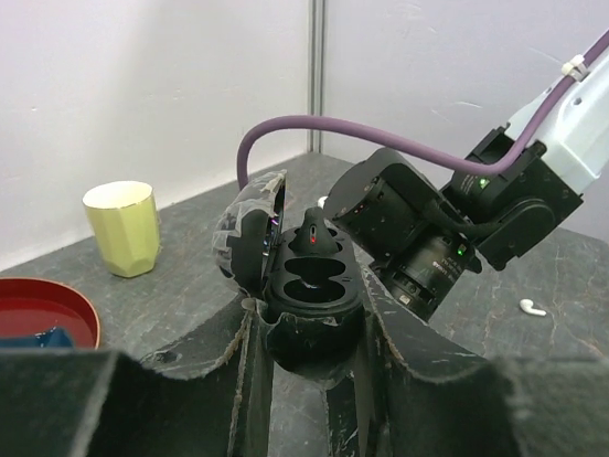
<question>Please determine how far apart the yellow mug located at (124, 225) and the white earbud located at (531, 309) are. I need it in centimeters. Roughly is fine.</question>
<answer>My estimate is 52cm.</answer>
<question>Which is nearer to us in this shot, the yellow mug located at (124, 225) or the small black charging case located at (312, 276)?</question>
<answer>Looks like the small black charging case.</answer>
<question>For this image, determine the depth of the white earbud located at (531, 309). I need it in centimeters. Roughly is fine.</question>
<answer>Around 53cm.</answer>
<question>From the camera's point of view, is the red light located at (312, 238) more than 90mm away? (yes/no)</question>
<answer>yes</answer>
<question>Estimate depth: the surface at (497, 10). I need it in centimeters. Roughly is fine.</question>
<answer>About 70cm.</answer>
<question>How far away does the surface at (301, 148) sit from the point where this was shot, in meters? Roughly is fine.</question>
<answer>Depth: 1.05m.</answer>
